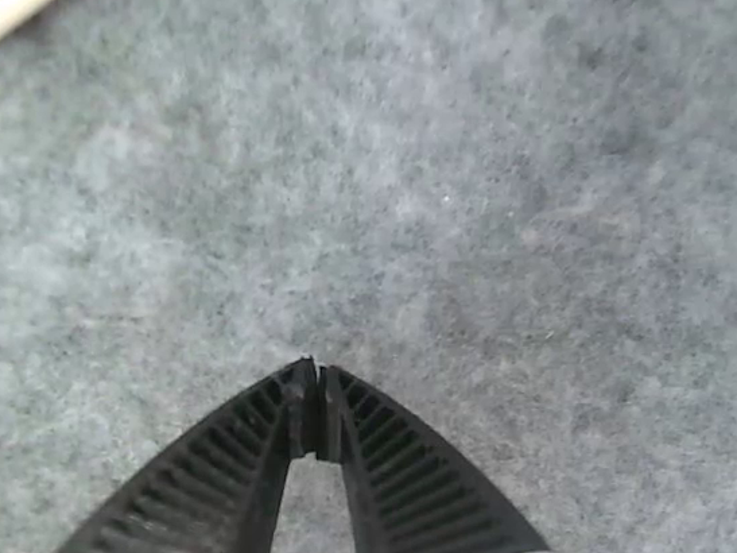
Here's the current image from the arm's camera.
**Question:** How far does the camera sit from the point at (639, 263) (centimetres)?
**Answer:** 14.1cm.

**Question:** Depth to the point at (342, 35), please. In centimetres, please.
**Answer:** 12.3cm.

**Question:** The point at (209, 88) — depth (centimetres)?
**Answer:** 12.0cm.

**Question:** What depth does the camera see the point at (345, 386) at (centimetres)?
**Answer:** 12.2cm.

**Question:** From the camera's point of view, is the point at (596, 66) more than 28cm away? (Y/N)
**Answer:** N.

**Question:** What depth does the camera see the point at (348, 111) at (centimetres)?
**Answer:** 12.6cm.

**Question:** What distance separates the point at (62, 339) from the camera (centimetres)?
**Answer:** 12.3cm.

